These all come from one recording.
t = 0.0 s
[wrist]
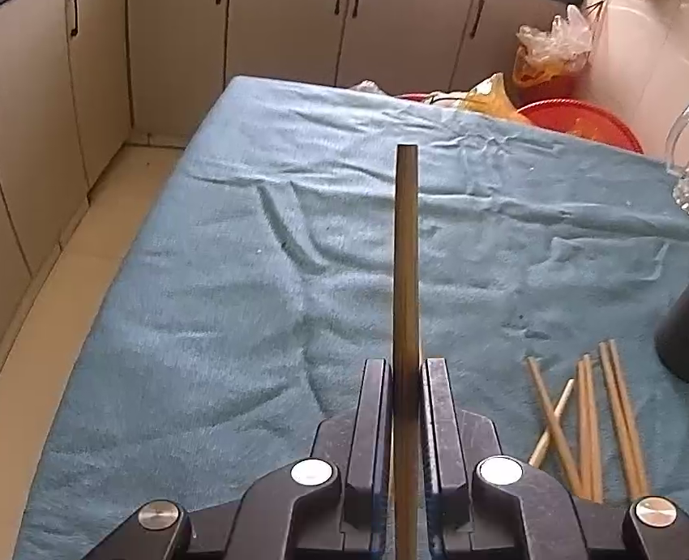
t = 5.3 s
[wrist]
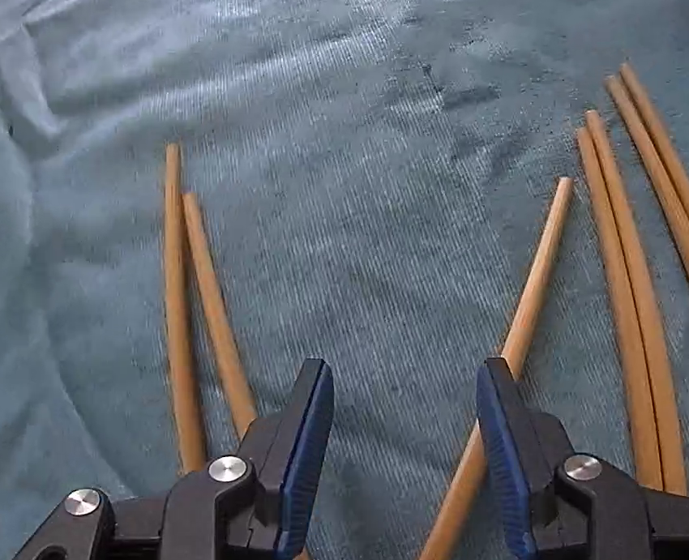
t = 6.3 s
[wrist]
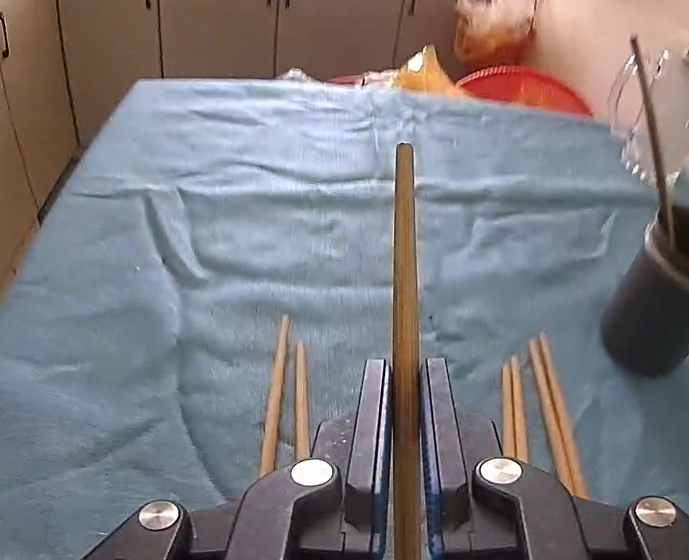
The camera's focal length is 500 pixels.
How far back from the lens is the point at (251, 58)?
1.405 m.
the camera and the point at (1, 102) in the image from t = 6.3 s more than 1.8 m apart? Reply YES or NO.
NO
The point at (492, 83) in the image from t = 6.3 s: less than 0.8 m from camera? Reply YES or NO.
NO
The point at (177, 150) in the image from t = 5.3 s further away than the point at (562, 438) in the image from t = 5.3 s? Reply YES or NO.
YES
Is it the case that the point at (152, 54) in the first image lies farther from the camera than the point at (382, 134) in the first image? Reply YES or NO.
YES
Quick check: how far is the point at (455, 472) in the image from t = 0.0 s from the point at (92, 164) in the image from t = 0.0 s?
I'd say 1.614 m.
